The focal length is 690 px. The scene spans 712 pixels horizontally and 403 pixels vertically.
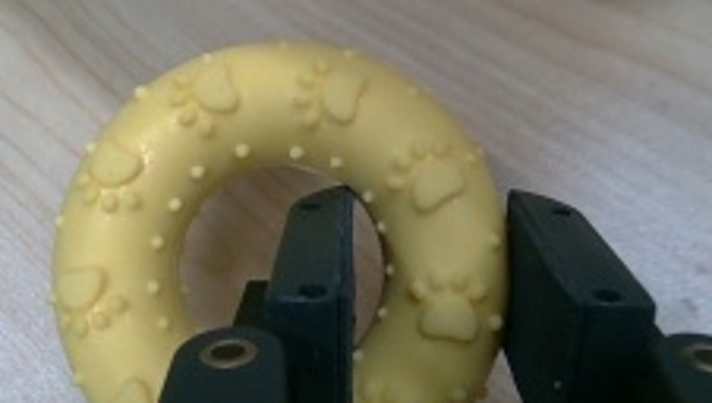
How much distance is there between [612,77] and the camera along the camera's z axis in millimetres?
140

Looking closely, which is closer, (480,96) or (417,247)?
(417,247)

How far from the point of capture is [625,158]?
0.135 m

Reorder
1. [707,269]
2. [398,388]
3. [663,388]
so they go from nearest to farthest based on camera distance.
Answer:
[663,388], [398,388], [707,269]

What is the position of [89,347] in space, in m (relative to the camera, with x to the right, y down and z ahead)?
(-0.036, 0.020, 0.093)

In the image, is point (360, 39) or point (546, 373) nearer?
point (546, 373)

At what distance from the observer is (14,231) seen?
136 millimetres

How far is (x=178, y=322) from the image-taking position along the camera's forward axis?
0.096 metres

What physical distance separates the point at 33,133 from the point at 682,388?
128 millimetres

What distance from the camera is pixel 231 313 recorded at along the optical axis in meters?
0.128

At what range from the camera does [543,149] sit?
13.7 centimetres

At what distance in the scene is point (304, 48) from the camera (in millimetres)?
98

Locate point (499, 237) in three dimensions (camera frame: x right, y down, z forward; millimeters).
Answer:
(20, 5, 94)

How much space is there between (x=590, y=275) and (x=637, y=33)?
8.5 cm

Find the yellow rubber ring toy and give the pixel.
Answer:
(275,256)

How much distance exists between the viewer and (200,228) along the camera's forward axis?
0.135 meters

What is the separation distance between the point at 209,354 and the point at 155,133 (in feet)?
0.122

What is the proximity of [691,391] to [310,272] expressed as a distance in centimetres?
4.2
